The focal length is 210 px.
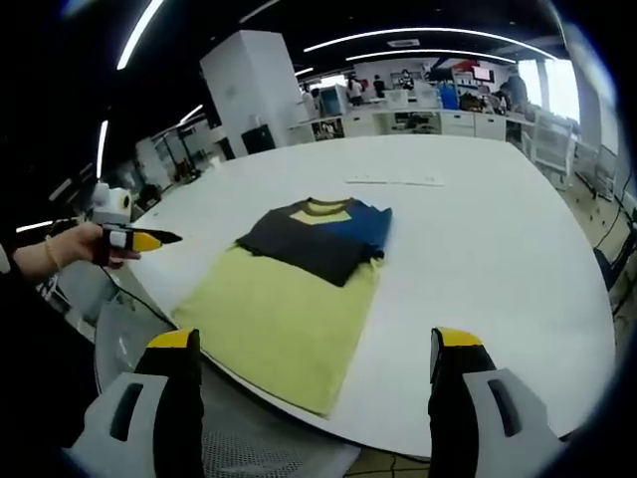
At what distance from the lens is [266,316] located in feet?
1.031

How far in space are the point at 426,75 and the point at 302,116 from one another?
455.5 centimetres

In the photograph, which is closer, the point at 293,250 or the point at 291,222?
the point at 293,250

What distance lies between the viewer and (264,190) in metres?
0.757

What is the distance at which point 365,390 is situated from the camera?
19.1 centimetres

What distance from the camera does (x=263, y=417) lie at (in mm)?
194

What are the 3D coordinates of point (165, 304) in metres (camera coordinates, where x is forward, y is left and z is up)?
(0.397, 0.357, -0.155)

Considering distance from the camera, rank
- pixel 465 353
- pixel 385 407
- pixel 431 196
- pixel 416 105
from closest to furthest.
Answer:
pixel 465 353 < pixel 385 407 < pixel 431 196 < pixel 416 105

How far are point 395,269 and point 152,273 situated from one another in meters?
0.687

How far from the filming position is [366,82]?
16.012 feet

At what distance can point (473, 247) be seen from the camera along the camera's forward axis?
29.6cm

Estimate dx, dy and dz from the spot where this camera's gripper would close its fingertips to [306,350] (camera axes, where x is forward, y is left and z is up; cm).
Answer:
(12.6, 2.3, -9.1)

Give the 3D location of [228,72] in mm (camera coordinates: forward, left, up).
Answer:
(2224, 1295, 2522)

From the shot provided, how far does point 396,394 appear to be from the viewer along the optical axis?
175 millimetres

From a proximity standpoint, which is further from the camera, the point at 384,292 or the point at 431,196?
the point at 431,196

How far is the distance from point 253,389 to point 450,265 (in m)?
0.347

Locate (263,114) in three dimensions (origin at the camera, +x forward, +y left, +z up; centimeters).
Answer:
(255.3, 72.8, 178.6)

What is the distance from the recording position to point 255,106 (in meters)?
2.505

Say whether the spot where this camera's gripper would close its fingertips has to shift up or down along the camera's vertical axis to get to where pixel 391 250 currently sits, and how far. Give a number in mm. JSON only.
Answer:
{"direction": "up", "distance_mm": 36}

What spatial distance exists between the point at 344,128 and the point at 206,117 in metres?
2.560

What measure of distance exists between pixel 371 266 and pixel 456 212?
240mm

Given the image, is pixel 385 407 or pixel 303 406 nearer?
pixel 385 407

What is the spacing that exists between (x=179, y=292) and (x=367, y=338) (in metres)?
0.428

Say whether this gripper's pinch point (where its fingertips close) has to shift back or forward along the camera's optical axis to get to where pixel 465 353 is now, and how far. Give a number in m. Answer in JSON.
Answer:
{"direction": "back", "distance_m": 0.067}

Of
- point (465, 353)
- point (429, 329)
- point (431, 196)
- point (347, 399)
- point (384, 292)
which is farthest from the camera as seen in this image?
point (431, 196)

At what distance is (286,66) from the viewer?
8.448 feet

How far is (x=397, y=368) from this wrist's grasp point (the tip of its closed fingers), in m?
0.148
